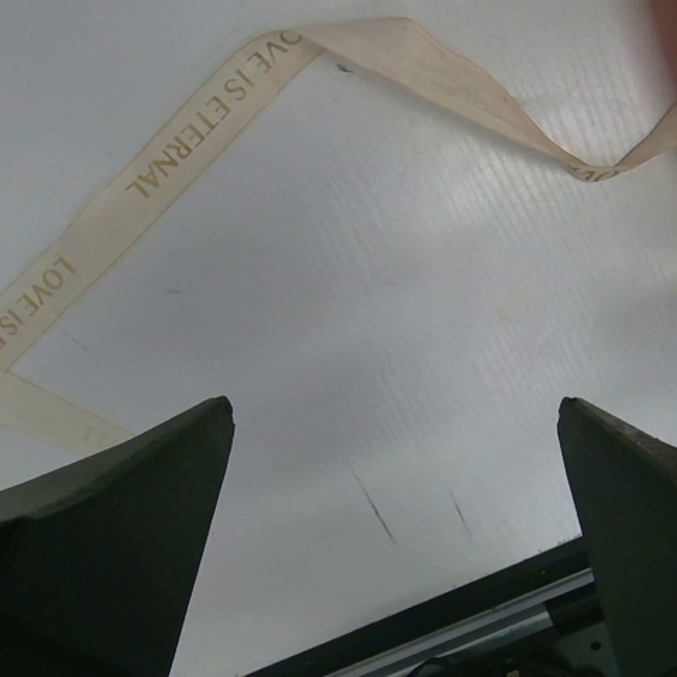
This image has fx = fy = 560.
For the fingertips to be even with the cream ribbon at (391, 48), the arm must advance 17 cm.
